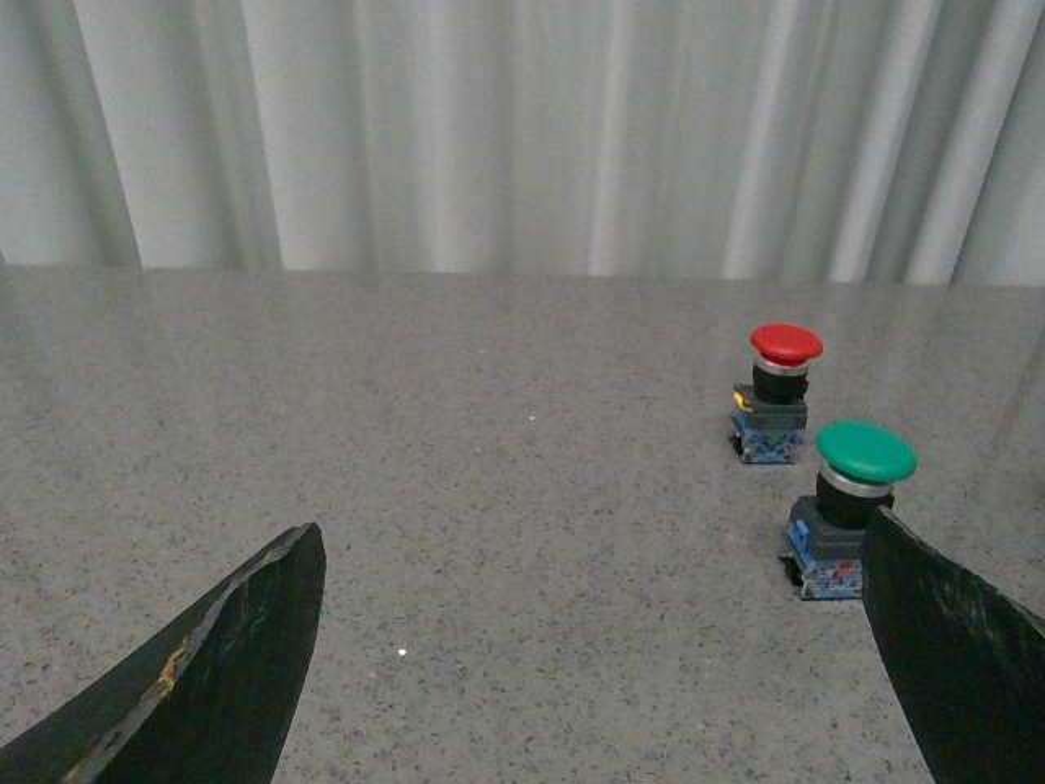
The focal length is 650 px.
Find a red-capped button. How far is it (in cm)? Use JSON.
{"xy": [786, 343], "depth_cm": 35.5}
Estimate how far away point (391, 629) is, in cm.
27.6
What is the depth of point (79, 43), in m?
0.610
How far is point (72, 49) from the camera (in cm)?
61.7
